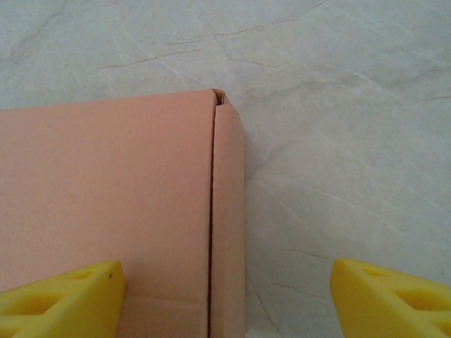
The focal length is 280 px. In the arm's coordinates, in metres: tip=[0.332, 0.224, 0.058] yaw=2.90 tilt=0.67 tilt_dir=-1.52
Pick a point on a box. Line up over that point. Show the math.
Box: pixel (134, 179)
Where the gripper would land: (226, 274)
Error right in the image ≈ -0.035 m
Error up in the image ≈ 0.034 m
Image right, in the arm's axes = (cos(yaw), sin(yaw)) = (cos(2.90), sin(2.90)) = (-0.971, 0.239)
Image up, in the arm's axes = (-sin(yaw), cos(yaw)) = (-0.239, -0.971)
Move = error right * image right + error up * image up = -0.035 * (-0.971, 0.239) + 0.034 * (-0.239, -0.971) = (0.026, -0.041) m
Goal = tip + move = (0.332, 0.224) + (0.026, -0.041) = (0.358, 0.183) m
Distance to move = sqrt(0.026^2 + (-0.041)^2) = 0.049 m
Lined up already (within 0.02 m)? 0.049 >= 0.02, so no
